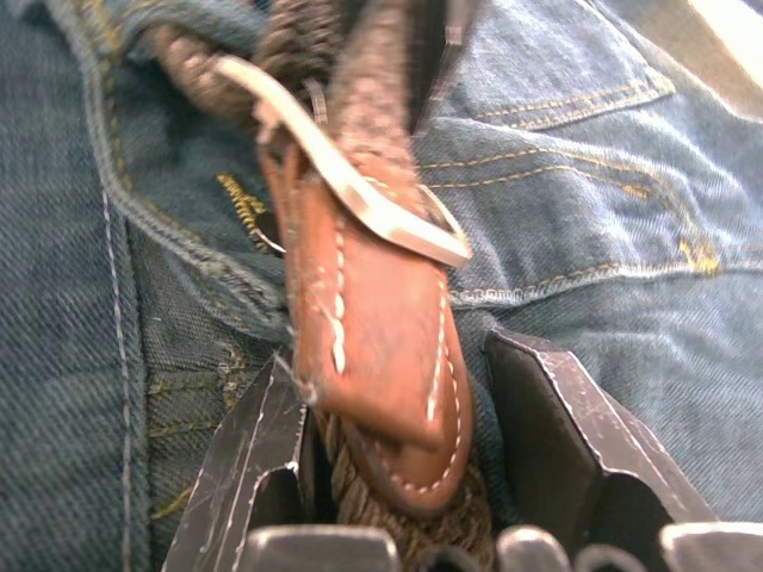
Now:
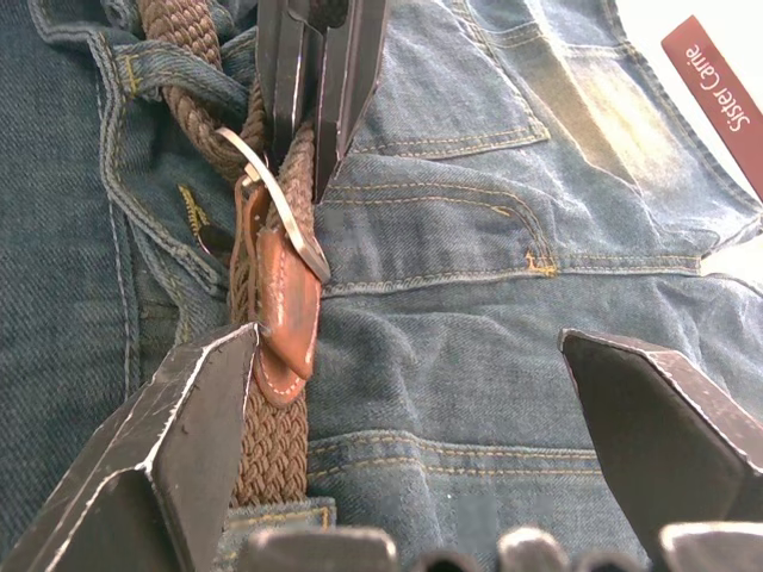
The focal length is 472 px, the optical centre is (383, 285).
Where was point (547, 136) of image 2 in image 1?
[672, 89]
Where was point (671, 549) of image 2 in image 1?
on the gripper
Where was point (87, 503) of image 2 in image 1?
on the gripper
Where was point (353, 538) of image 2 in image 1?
on the gripper
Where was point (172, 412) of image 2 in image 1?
on the gripper
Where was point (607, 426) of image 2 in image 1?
on the gripper
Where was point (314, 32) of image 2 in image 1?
out of view
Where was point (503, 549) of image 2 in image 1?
on the gripper
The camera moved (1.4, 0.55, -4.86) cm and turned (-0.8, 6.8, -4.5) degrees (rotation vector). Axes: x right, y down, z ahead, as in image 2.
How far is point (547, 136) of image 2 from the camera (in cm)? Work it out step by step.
Match in image 1: (672, 89)
Lens distortion: small
Without the rotation = (672, 89) rotated by (0.8, -6.8, 4.5) degrees = (615, 114)
Shift in x = 615 - 547 = 68 px
Pixels from centre = 615 - 383 = 232 px
Depth = (focal length * move right - pixels from centre * move ahead) / shift = (472 * 1.4 - 232 * (-4.86)) / 68 = (660.8 - (-1127.52)) / 68 = 1788.32 / 68 = 26.3 cm
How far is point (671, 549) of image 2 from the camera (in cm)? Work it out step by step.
Match in image 1: it moves with the camera, so can't triangulate
Depth by eye: about 5.0 cm
